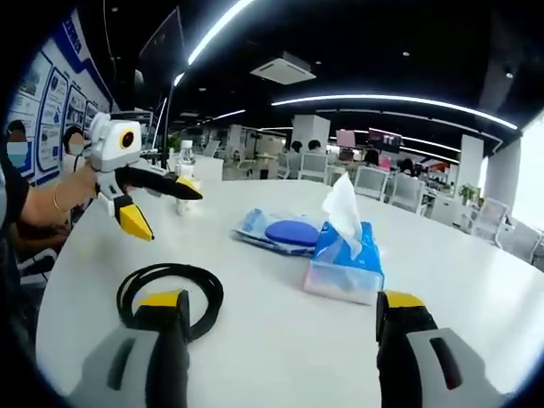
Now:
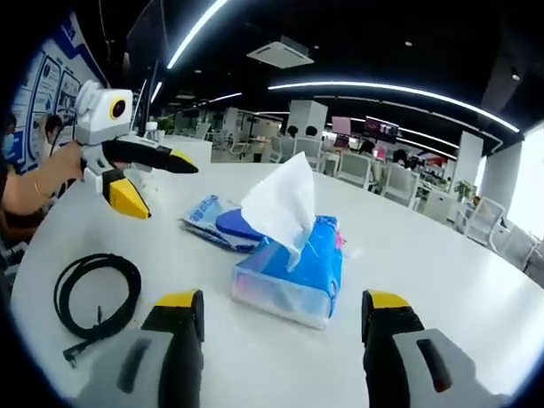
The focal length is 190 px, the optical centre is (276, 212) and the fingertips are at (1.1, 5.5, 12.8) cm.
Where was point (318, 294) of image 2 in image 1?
[376, 276]
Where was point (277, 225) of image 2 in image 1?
[340, 226]
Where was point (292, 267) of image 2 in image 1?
[355, 256]
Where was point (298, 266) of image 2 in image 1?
[360, 255]
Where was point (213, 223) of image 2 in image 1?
[263, 233]
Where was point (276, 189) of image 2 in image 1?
[336, 202]
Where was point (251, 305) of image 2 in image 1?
[320, 293]
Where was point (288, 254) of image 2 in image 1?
[349, 247]
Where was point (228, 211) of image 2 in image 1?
[274, 222]
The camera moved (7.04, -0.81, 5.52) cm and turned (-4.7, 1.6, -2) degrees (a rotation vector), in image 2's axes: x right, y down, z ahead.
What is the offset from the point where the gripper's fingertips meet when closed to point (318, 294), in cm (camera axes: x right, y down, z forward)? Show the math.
Same point in image 1: (376, 276)
Lens distortion: too large to triangulate
Depth: about 14.7 cm
Right of the camera: about 3.5 cm
Down from the camera: about 6.9 cm
From the fingertips = (right, down, depth) - fingertips = (3.5, 6.9, 14.7) - (1.1, 5.5, 12.8) = (2.4, 1.4, 1.9) cm
Would the fingertips close on that exact spot? no
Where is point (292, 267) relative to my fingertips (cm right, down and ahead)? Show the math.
Same point in image 1: (355, 256)
Lens distortion: too large to triangulate
Depth: about 14.8 cm
Right of the camera = (x - centre x) * depth / focal length = (292 - 276) * 14.8 / 190 = 1.2 cm
Down from the camera = (y - centre y) * depth / focal length = (267 - 212) * 14.8 / 190 = 4.3 cm
From the fingertips = (right, down, depth) - fingertips = (1.2, 4.3, 14.8) - (1.1, 5.5, 12.8) = (0.1, -1.2, 2.0) cm
Would the fingertips close on that exact spot? no
